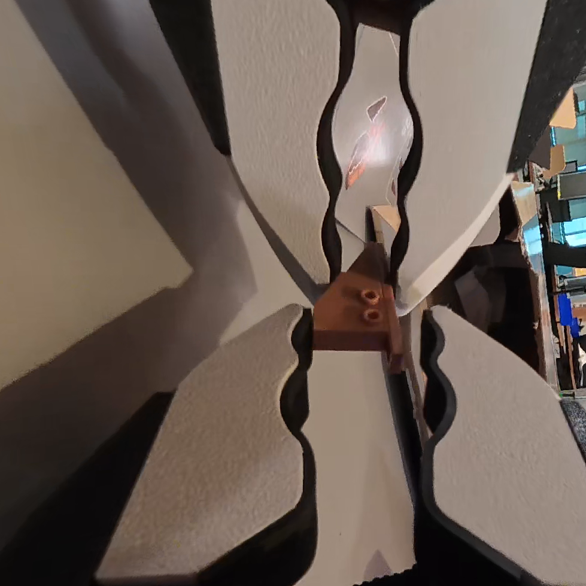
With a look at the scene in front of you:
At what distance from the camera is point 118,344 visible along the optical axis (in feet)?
0.439

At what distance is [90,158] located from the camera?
138mm

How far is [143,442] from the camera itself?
8.5 centimetres

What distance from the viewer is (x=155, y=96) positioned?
162mm

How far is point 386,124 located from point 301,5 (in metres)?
0.207

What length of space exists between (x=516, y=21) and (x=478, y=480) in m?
0.089

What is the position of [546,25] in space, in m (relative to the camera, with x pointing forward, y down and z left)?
(0.096, -0.053, -0.051)

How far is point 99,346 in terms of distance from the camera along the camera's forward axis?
0.424 ft

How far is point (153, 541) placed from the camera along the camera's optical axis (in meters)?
0.067

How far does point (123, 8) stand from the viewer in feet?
0.515

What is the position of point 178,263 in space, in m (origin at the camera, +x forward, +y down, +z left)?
(0.157, -0.007, 0.033)

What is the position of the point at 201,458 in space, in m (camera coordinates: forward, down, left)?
(0.080, 0.028, 0.014)

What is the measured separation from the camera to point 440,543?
65 mm

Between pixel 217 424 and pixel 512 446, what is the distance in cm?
5.2

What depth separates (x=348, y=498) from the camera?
0.726 feet
